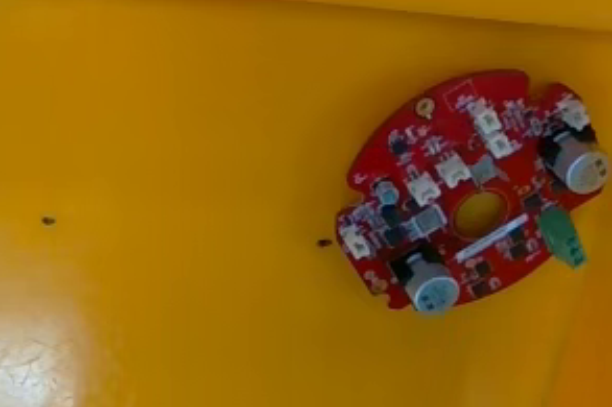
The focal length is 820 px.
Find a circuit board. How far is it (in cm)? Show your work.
Location: (418, 182)
Edge pixels: (339, 236), (596, 141)
Size in pixels = sqrt((596 - 339)^2 + (236 - 141)^2) = 274 px
Physical size: about 8.8 cm
Depth = focal length * physical size / size in pixels = 820 * 8.8 / 274 = 26.3 cm
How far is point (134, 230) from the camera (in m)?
0.279
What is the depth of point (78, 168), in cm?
26.9
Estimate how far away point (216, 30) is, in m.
0.257
